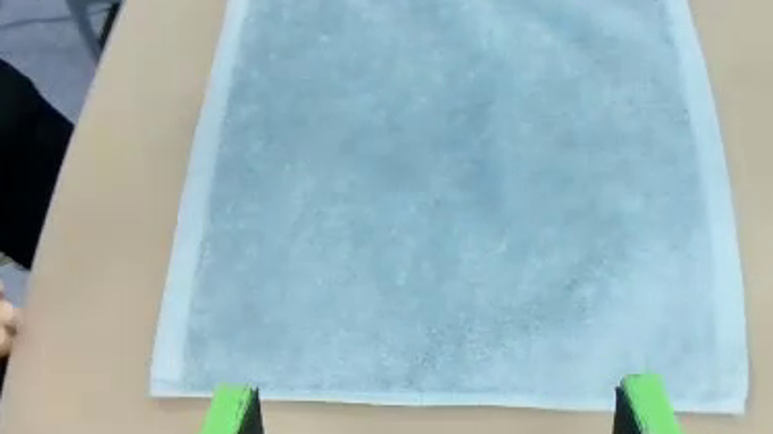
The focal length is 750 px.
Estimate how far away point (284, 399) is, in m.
0.408
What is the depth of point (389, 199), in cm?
46.0
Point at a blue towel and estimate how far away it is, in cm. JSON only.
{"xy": [457, 197], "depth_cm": 45.8}
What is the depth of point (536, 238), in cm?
44.2
